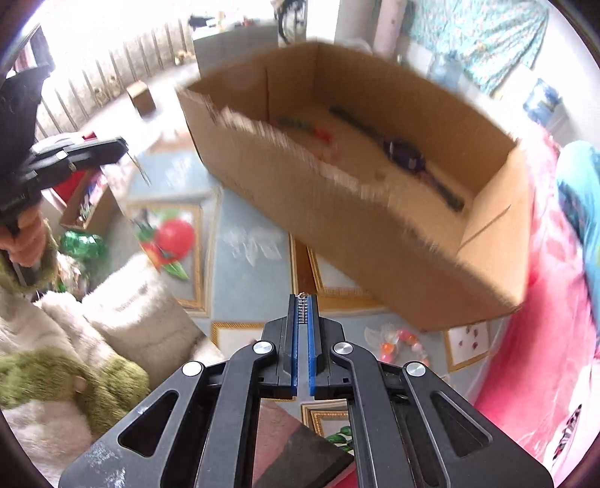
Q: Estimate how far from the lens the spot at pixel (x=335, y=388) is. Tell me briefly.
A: Approximately 6.5 centimetres.
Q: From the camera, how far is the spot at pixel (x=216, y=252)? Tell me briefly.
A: Looks like 21.5 centimetres.
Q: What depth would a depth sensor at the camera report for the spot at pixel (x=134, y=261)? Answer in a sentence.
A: I'd estimate 23.4 centimetres.
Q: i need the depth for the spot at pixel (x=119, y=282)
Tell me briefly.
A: Maybe 21.1 centimetres.
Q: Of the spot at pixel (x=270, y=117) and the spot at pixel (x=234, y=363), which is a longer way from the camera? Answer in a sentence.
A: The spot at pixel (x=270, y=117) is further away.
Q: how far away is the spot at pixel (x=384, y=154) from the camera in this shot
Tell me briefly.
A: Maybe 27.9 centimetres.
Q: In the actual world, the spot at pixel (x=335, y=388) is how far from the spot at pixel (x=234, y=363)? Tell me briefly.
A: 3.4 centimetres
